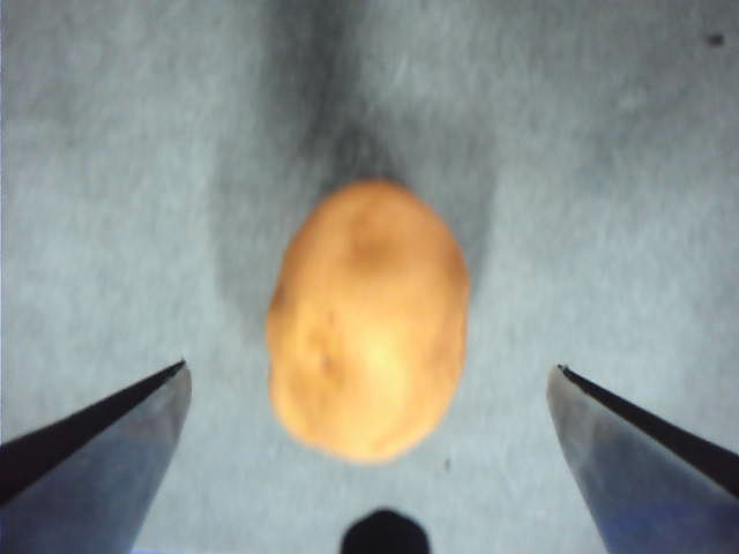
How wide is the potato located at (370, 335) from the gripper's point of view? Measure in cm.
Probably around 6.2 cm.
